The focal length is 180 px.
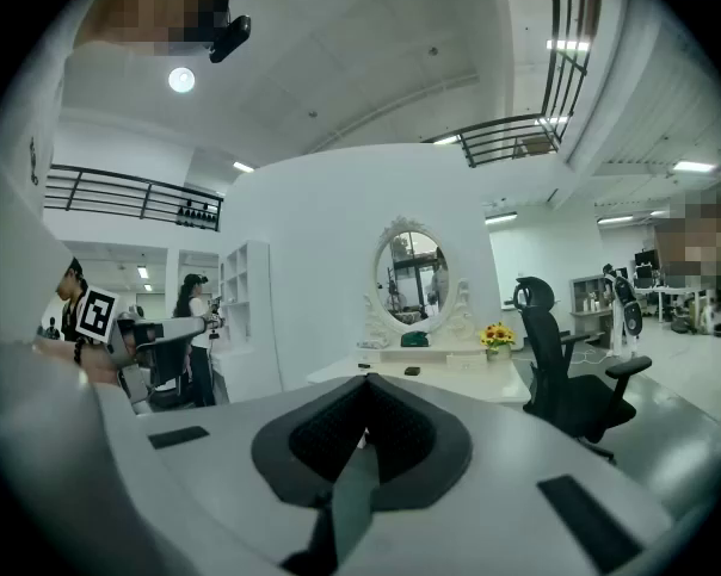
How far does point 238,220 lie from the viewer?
91.96 inches

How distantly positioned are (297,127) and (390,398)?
5.974m

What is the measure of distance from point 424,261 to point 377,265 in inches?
11.78

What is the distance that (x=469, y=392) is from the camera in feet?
1.733

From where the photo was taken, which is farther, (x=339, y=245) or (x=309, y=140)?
(x=309, y=140)

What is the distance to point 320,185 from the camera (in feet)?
4.791

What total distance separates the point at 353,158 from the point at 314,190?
1.485 ft

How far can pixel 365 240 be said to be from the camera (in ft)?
3.942

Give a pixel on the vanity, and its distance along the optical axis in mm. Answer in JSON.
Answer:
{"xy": [461, 370], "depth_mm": 700}

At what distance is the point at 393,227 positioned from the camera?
3.460 feet

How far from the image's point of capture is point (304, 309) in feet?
5.004

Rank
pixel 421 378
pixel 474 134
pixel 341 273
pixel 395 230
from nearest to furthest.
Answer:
pixel 421 378
pixel 395 230
pixel 341 273
pixel 474 134

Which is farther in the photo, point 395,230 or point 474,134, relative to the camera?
point 474,134

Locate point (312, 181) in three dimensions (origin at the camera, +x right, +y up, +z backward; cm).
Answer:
(-45.6, 99.0, -152.1)

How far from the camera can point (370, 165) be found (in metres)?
1.199

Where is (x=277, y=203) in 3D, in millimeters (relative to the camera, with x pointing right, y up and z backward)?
(-919, 933, -1797)

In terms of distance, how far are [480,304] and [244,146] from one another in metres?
5.952

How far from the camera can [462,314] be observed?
0.872 meters
